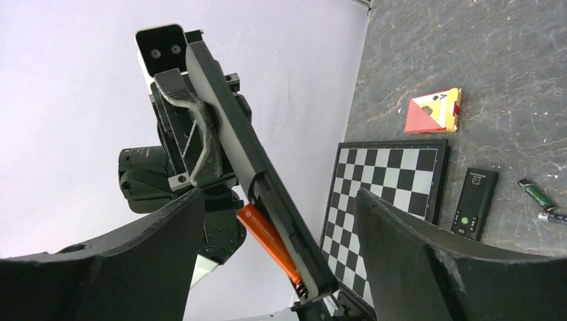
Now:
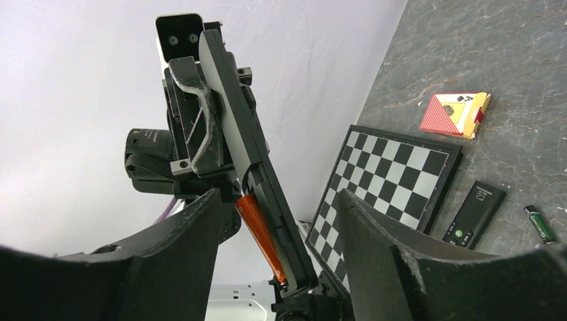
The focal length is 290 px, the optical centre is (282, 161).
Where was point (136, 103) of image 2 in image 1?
hidden
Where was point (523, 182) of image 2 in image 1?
[511, 160]
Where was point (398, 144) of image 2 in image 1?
[388, 150]
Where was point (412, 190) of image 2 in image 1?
[411, 190]
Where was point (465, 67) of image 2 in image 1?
[432, 70]
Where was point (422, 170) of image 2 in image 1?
[416, 170]
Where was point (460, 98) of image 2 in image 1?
[435, 97]
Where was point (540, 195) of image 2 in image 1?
[529, 168]
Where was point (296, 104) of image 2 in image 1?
[283, 133]
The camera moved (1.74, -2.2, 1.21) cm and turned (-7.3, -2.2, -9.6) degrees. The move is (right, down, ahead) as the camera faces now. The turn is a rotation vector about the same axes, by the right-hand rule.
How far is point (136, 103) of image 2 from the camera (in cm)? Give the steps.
In image 1: hidden, so can't triangulate
Depth ≈ 64.8 cm
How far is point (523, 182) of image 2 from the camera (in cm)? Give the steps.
In image 1: (511, 160)
Lens distortion: small
Without the rotation = (511, 160) rotated by (7.3, 2.2, 9.6) degrees = (530, 163)
Shift in y = 163 - 182 = -19 px
Pixels from centre = 163 - 161 = 2 px
Depth = (focal length * move down - pixels from centre * move ahead) / shift = (290 * (-2.2) - 2 * 1.21) / (-19) = (-638 - 2.42) / (-19) = -640.42 / (-19) = 33.7 cm
